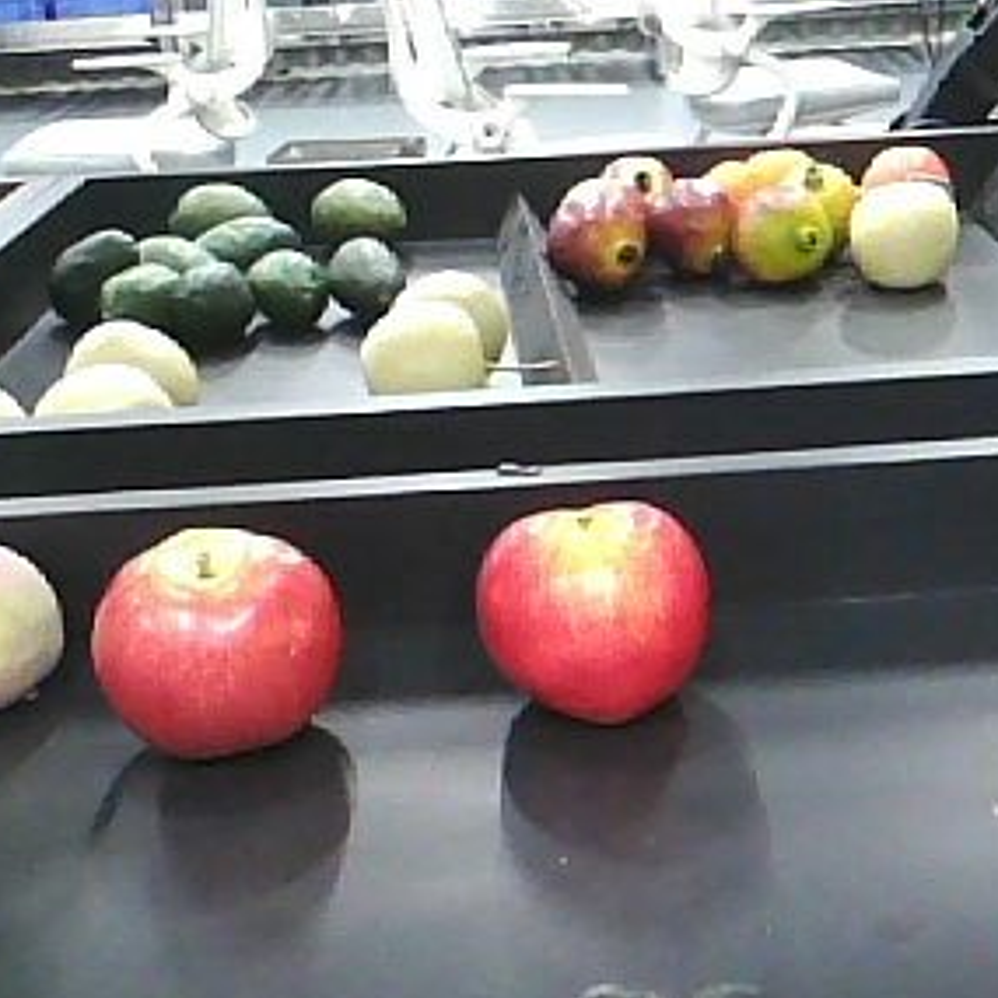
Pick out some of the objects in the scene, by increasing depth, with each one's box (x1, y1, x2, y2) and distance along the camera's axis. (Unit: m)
red apple: [91, 529, 343, 760]; 0.686 m
red apple: [476, 501, 711, 725]; 0.704 m
green avocado: [49, 228, 137, 329]; 1.321 m
dark red apple: [546, 179, 648, 294]; 1.358 m
dark red apple: [648, 175, 735, 277]; 1.395 m
red apple: [858, 144, 952, 189]; 1.498 m

